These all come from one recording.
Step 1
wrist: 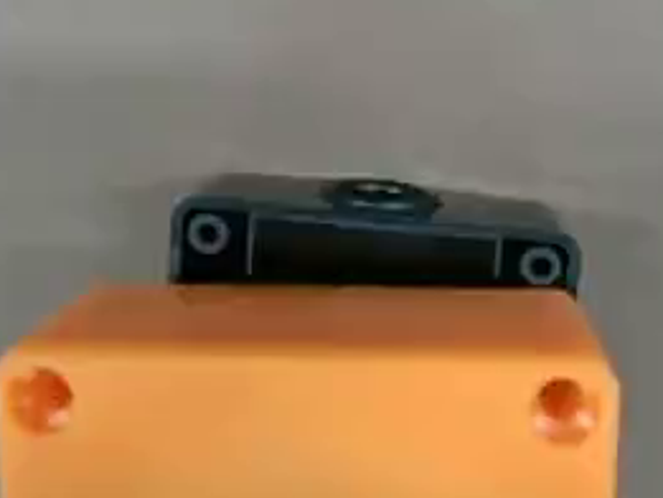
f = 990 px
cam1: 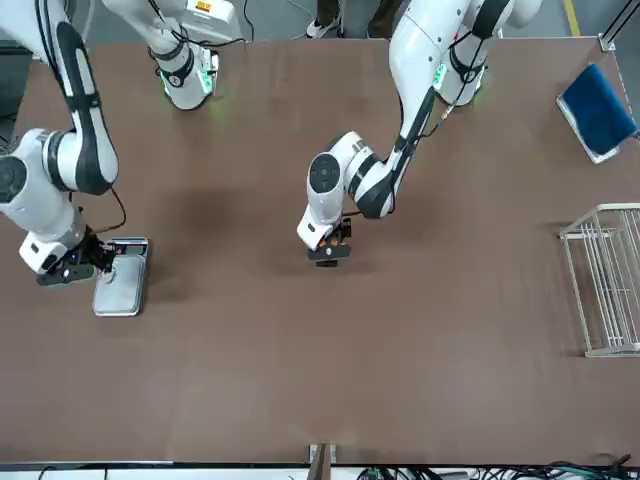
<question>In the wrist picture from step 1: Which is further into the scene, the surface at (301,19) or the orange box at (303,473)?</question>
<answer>the surface at (301,19)</answer>
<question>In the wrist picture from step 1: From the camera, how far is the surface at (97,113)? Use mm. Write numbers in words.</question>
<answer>one hundred ninety-six millimetres</answer>
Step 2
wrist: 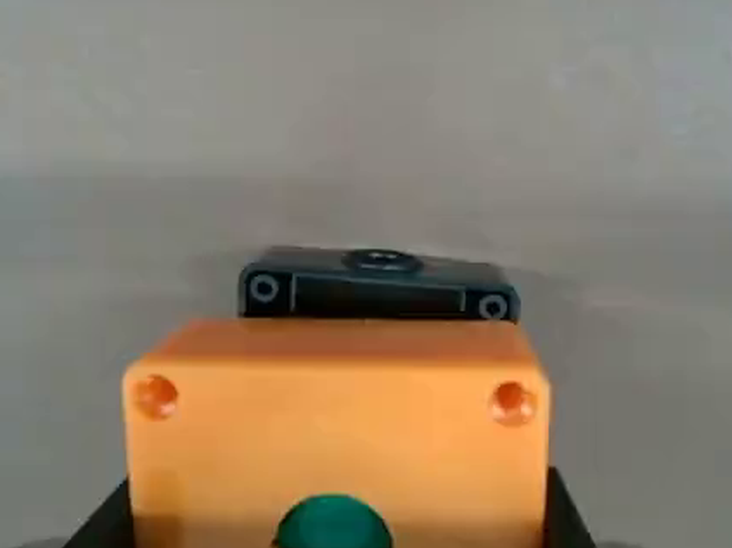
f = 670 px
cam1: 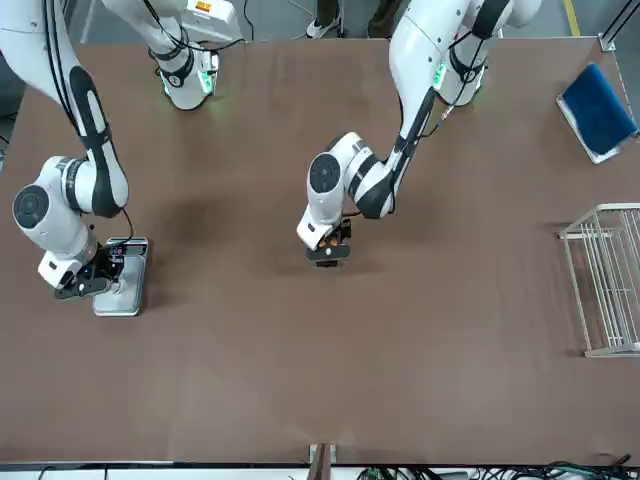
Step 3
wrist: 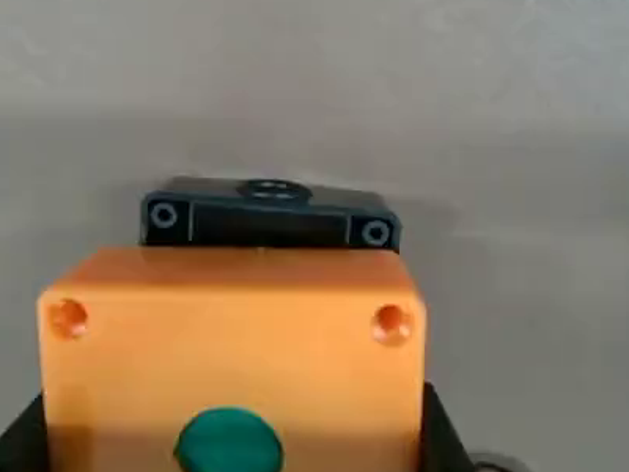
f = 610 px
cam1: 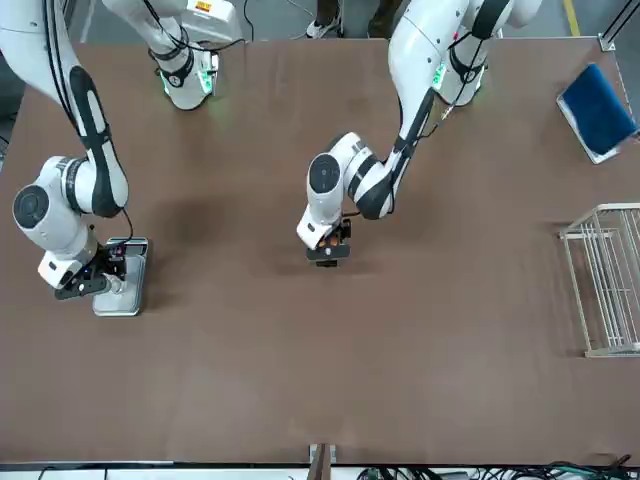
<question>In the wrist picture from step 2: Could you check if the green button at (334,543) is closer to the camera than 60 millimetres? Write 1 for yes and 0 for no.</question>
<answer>0</answer>
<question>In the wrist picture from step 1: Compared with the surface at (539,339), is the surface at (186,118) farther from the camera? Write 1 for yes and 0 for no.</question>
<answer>1</answer>
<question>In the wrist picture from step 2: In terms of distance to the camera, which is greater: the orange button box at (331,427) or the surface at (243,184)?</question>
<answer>the surface at (243,184)</answer>
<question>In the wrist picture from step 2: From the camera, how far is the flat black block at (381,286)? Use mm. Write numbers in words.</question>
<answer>one hundred sixty-five millimetres</answer>
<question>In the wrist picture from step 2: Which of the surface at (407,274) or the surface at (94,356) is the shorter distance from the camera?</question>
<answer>the surface at (407,274)</answer>
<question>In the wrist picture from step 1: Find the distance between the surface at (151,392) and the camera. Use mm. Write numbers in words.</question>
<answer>one hundred twenty millimetres</answer>
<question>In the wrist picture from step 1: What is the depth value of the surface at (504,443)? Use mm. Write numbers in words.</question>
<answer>one hundred eighteen millimetres</answer>
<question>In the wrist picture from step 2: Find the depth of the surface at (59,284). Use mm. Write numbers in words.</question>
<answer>two hundred one millimetres</answer>
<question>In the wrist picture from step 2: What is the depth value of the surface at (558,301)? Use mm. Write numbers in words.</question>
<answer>one hundred ninety-four millimetres</answer>
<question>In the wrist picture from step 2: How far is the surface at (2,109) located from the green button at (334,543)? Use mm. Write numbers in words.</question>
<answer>one hundred fifty-three millimetres</answer>
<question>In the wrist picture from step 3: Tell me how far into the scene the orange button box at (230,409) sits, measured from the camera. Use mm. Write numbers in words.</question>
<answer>one hundred twenty-five millimetres</answer>
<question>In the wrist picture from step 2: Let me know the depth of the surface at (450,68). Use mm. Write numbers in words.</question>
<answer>one hundred eighty-four millimetres</answer>
